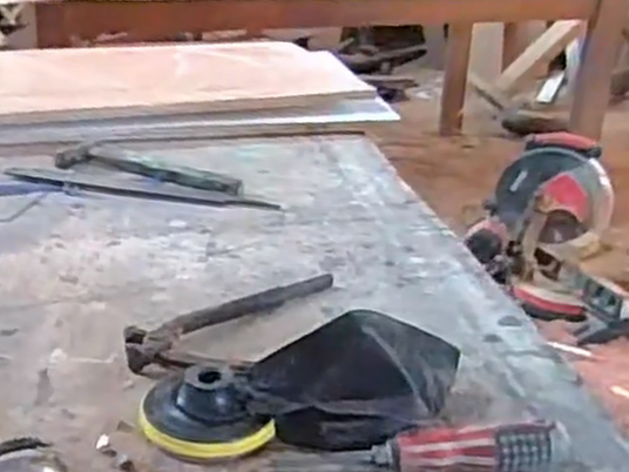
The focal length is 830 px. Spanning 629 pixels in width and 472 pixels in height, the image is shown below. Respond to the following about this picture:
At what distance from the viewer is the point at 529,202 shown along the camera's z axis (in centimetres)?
250.1

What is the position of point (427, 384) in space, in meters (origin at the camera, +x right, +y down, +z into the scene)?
(0.073, 0.098, 0.571)

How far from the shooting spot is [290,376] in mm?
553

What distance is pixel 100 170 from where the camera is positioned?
1.053 metres

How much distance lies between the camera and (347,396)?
53.7cm

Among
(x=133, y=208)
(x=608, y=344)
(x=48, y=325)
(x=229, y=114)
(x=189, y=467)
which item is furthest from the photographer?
(x=608, y=344)

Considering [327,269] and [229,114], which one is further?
[229,114]

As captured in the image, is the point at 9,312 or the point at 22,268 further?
the point at 22,268

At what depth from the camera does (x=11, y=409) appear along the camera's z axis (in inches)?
21.71

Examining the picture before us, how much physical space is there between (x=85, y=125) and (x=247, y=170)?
1.057 ft

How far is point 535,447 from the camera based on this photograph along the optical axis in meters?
0.514

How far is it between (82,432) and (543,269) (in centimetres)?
214.3

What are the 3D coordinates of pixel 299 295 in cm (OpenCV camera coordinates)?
(-1.5, 5.2, 73.6)

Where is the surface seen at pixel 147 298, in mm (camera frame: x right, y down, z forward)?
(-149, 56, 728)

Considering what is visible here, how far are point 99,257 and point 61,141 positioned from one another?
1.560 feet

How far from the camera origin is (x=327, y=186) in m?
1.027

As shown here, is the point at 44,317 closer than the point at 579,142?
Yes

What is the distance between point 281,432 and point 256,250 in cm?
30.8

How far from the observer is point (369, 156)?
114.7 cm

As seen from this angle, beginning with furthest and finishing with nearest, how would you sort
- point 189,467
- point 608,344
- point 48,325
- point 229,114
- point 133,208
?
point 608,344, point 229,114, point 133,208, point 48,325, point 189,467

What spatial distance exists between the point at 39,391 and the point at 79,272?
0.211m

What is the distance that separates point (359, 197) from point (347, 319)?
1.509 ft

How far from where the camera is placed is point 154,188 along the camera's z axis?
3.294 feet
